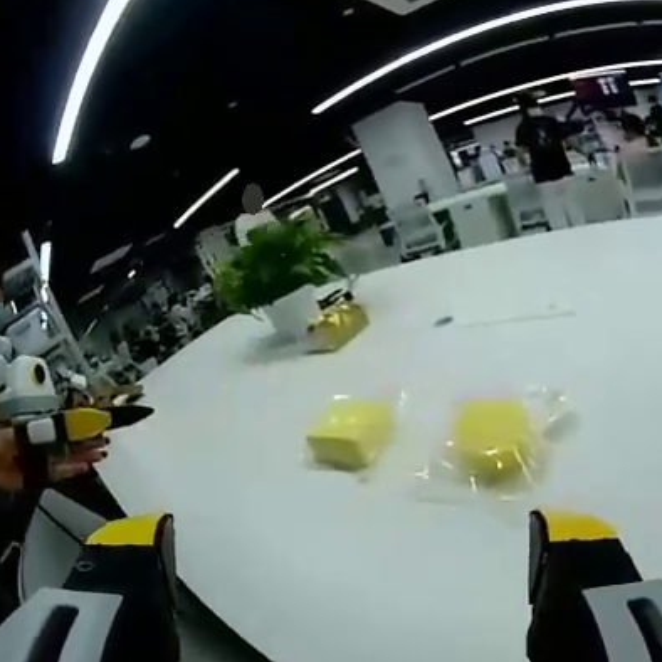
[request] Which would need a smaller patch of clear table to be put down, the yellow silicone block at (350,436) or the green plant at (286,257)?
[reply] The yellow silicone block.
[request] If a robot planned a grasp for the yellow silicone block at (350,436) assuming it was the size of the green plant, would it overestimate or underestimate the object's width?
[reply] Overestimate.
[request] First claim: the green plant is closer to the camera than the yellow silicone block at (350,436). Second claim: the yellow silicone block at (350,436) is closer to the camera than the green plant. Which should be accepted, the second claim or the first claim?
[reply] The second claim.
